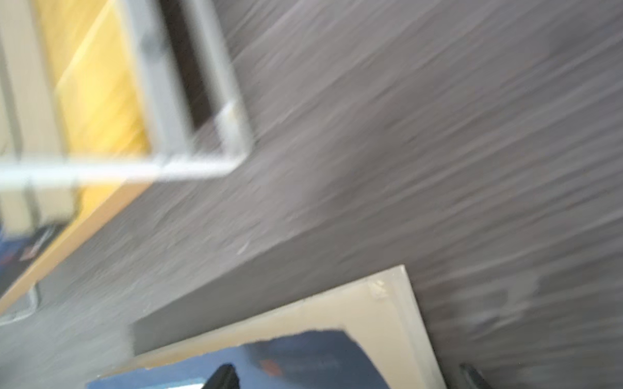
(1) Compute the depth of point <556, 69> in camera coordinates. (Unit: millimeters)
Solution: roughly 75 mm
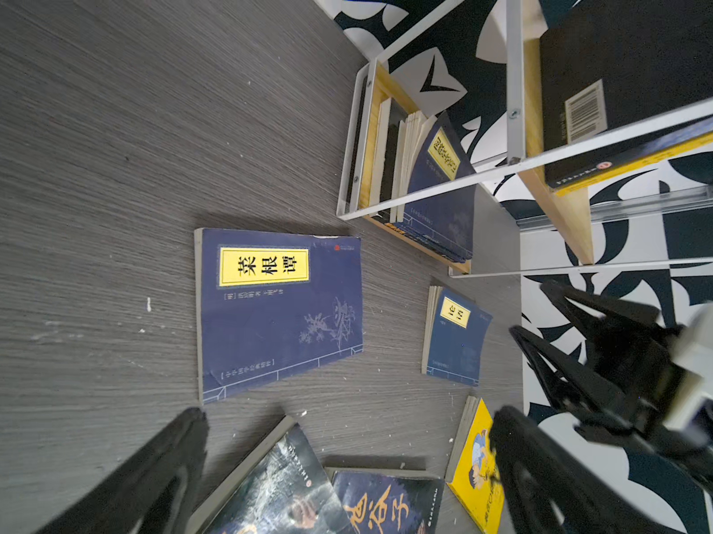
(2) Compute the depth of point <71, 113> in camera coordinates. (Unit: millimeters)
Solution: roughly 190 mm
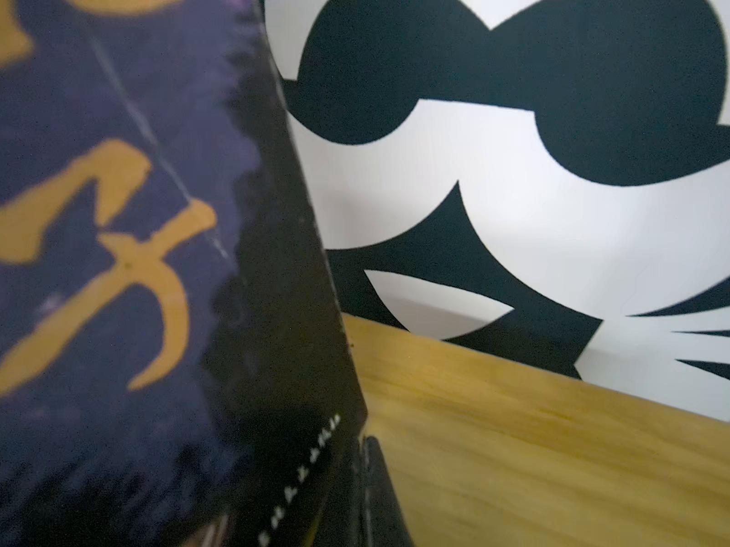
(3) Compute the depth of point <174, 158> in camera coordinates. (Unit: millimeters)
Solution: roughly 54 mm
